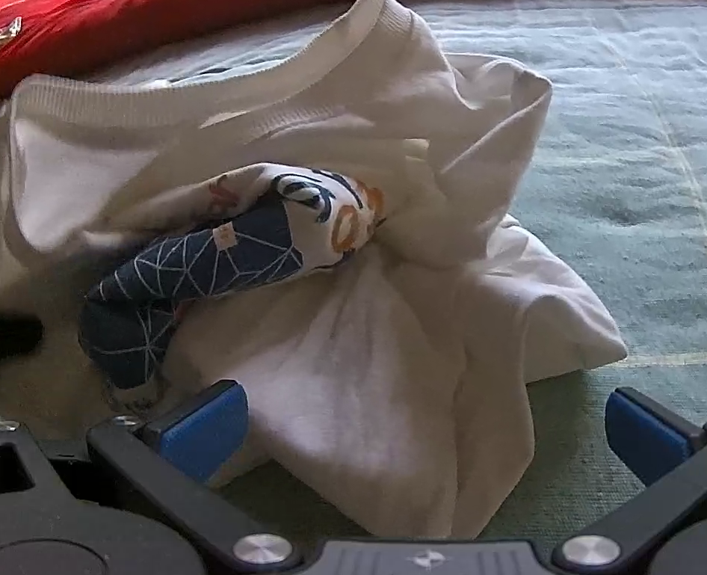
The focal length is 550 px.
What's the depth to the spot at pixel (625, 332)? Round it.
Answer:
About 21 centimetres
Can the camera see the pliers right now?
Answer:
No
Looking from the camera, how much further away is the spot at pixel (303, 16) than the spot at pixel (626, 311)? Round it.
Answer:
About 47 centimetres
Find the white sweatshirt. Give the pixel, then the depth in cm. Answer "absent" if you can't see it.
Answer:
(328, 135), 20 centimetres
